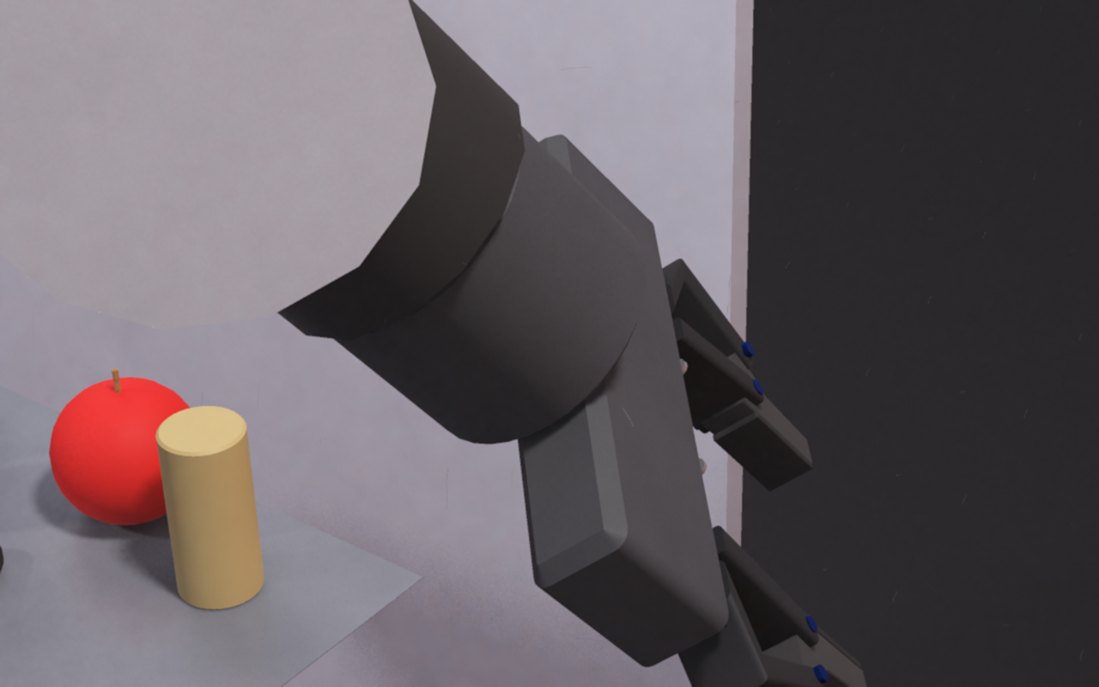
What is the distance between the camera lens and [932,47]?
3.424m

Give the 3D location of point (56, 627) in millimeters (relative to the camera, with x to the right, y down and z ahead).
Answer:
(-187, 108, 822)

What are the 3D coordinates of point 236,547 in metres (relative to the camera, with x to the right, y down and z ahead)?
(-0.118, 0.077, 0.817)

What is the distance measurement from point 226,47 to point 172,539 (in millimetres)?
456

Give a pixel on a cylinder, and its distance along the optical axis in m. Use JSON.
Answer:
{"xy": [210, 507], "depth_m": 0.803}

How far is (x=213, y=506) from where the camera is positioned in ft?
2.636

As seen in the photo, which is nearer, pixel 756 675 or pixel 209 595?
pixel 756 675

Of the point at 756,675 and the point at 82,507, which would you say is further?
the point at 82,507

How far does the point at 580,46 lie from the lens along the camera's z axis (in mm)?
1126

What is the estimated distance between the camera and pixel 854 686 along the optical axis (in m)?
0.551

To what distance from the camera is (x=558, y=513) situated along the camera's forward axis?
477mm

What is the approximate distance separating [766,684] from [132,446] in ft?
1.332

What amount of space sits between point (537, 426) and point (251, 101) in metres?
0.123

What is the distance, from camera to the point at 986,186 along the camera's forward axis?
300.4 centimetres

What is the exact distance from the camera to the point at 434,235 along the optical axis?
447 millimetres

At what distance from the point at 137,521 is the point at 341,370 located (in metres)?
0.470

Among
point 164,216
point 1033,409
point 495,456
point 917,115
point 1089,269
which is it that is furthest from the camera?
point 917,115

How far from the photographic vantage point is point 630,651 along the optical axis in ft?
1.611
